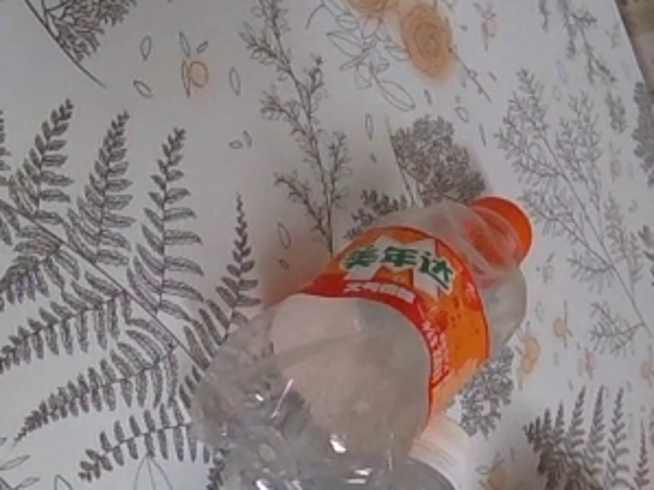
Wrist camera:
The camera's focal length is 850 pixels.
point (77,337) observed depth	0.226 m
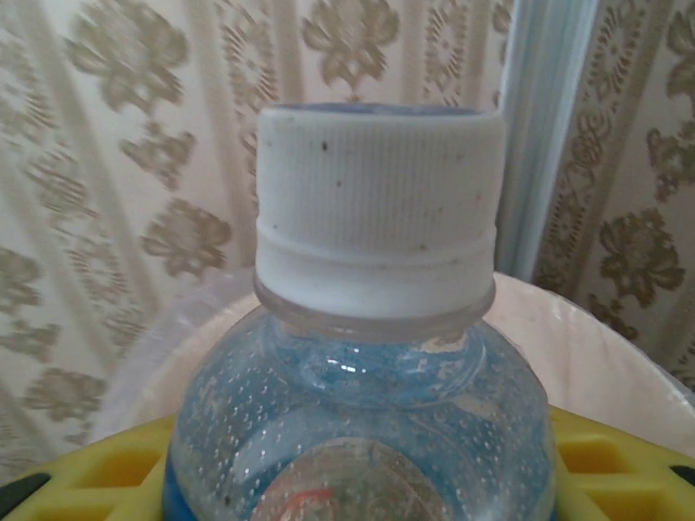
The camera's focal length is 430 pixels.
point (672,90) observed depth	0.243 m
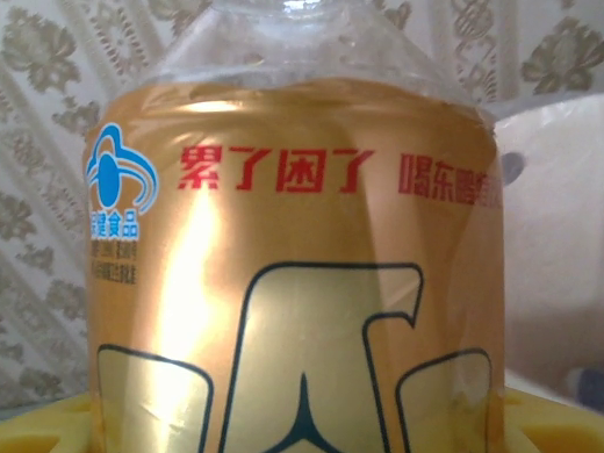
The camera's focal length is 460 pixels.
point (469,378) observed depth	0.065 m
